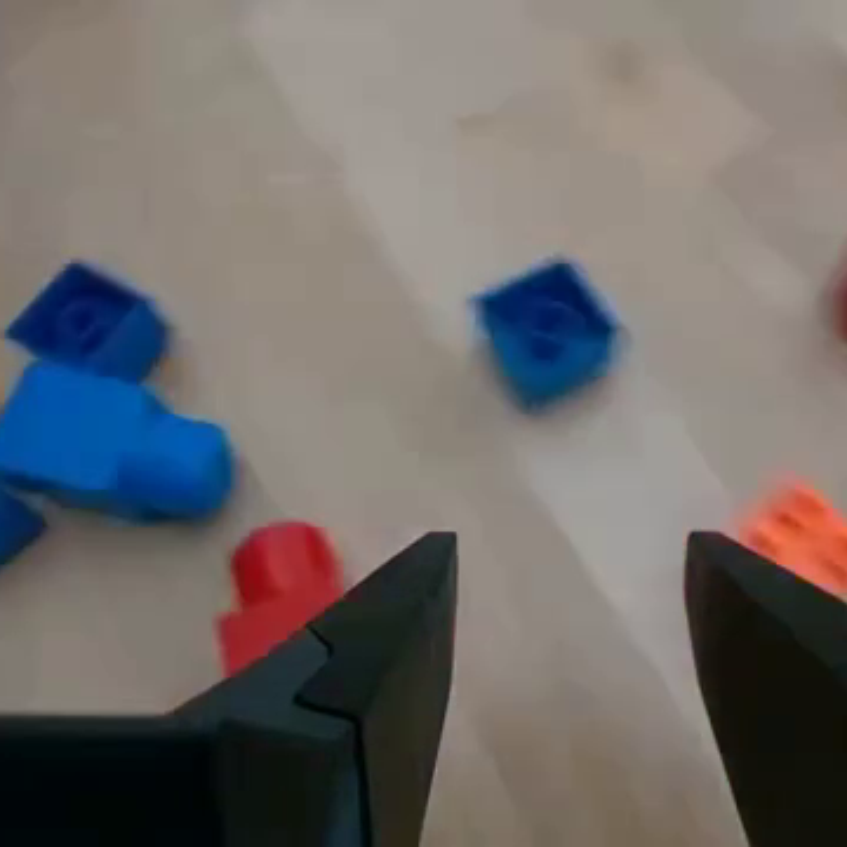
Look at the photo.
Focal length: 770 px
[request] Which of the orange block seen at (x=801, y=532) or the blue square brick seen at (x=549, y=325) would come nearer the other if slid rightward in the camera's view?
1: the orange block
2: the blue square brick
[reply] 2
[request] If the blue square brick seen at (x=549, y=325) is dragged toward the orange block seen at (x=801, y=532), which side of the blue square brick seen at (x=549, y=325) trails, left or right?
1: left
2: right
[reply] 1
